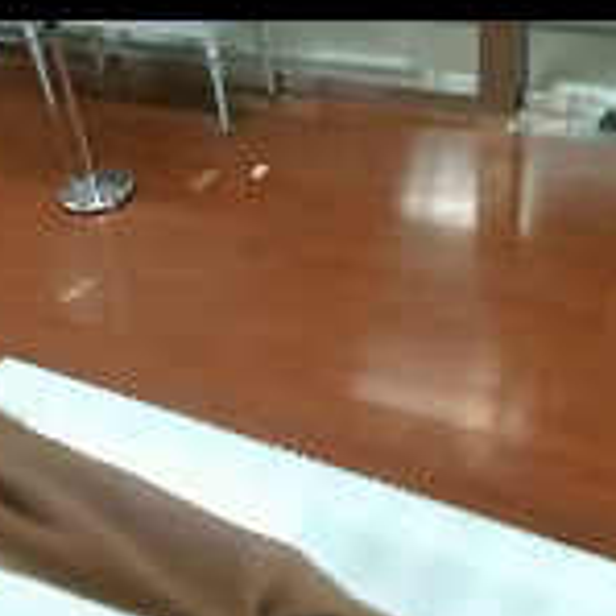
**Question:** From where the camera is, is the point at (x=522, y=109) the more distant one compared to the point at (x=564, y=584)? (Y/N)
**Answer:** Y

**Question:** depth check: the point at (x=448, y=609) vs the point at (x=432, y=47), which is farther
**Answer:** The point at (x=432, y=47), I'd say.

**Question:** 100 cm: is the point at (x=270, y=51) farther than that from the camera? (Y/N)
**Answer:** Y

**Question:** depth from camera for the point at (x=138, y=47)
**Answer:** Looks like 241 cm.

**Question:** Looking at this photo, what's the depth of the point at (x=312, y=64)?
**Answer:** Roughly 226 cm from the viewpoint.

